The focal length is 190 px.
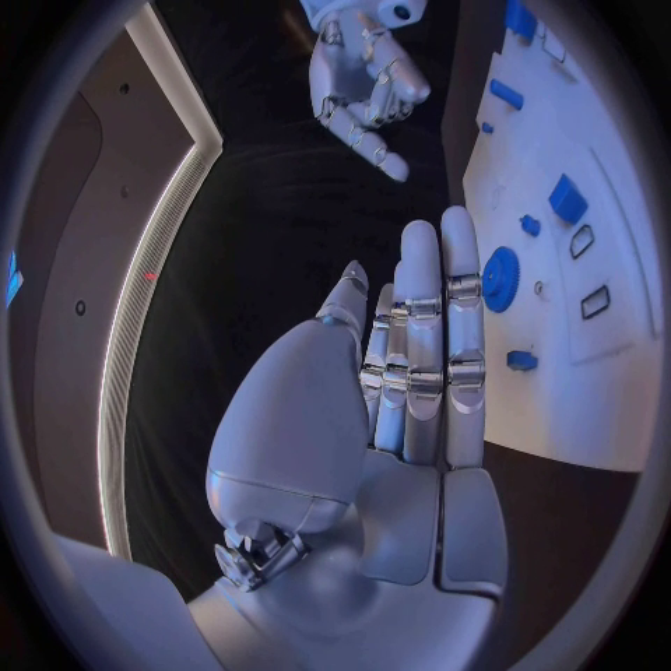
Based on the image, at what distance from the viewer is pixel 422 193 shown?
0.700 m

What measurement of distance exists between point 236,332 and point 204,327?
0.228 meters

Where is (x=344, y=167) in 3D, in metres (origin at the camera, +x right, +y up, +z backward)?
(0.028, 0.657, -0.788)

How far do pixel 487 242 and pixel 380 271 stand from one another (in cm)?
49.1

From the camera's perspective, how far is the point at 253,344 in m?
0.732

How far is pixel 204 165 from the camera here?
104.0cm

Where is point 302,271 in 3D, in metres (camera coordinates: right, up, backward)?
(-0.145, 0.206, -0.741)

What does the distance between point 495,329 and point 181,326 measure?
49.64 inches

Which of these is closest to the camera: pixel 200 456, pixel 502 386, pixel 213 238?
pixel 502 386

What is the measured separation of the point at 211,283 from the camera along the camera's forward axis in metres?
0.842

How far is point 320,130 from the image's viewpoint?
0.865 m

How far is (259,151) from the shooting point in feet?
3.117

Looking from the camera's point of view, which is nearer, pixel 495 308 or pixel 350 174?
pixel 495 308

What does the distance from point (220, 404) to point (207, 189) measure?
3.936 feet

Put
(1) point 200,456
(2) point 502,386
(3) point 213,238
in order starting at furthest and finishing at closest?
(3) point 213,238 → (1) point 200,456 → (2) point 502,386

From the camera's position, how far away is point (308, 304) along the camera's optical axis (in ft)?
2.337

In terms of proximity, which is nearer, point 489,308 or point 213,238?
point 489,308

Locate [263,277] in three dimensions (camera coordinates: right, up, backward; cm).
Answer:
(-32.7, 20.3, -77.6)

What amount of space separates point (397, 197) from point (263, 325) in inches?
28.08

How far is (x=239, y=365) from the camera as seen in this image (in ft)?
2.393

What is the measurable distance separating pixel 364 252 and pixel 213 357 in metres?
0.762

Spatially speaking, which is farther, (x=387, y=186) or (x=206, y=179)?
(x=206, y=179)

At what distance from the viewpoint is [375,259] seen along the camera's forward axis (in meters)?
0.694
